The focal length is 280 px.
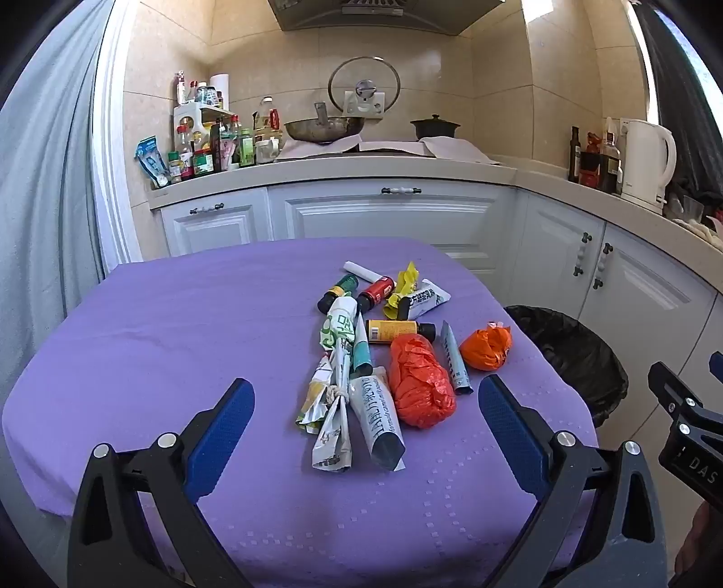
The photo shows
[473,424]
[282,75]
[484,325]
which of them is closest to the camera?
[473,424]

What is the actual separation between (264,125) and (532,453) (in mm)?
1111

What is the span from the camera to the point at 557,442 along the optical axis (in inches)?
2.42

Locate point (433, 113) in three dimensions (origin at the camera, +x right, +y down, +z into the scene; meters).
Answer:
(0.330, -0.924, 1.084)

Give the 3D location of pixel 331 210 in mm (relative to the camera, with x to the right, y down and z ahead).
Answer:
(-98, -274, 778)

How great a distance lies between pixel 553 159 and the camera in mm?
773

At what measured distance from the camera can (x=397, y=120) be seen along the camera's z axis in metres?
1.096

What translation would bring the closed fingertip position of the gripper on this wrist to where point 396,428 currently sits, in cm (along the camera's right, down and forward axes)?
(1.9, 3.8, 2.1)

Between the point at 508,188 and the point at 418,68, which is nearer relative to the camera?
the point at 508,188

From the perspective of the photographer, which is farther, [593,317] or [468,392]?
[593,317]

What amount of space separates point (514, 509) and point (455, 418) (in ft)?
0.290

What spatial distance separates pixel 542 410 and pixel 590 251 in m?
0.564

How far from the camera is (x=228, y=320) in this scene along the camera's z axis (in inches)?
12.53

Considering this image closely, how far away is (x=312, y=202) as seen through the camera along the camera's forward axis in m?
0.758

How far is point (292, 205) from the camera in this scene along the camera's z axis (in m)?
0.755

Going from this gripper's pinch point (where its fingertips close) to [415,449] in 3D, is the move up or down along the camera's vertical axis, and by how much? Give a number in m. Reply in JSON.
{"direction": "down", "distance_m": 0.068}

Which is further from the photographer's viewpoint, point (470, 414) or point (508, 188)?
point (508, 188)

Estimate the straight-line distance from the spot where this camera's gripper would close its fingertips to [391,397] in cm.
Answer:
7.3

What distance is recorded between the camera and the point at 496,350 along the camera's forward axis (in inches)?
9.02

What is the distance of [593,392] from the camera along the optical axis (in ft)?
1.044

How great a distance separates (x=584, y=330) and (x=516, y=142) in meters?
0.849

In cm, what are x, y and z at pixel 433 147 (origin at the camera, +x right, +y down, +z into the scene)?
(22.0, -50.2, 77.0)

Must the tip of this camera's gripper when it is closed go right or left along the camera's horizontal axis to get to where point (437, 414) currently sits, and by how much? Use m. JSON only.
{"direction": "right", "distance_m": 0.050}

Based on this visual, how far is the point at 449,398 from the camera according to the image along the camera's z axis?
6.97 inches

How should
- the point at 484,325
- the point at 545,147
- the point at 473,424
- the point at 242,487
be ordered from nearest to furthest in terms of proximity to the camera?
the point at 242,487
the point at 473,424
the point at 484,325
the point at 545,147

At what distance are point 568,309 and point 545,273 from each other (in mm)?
143

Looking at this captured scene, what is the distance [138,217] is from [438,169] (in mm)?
923
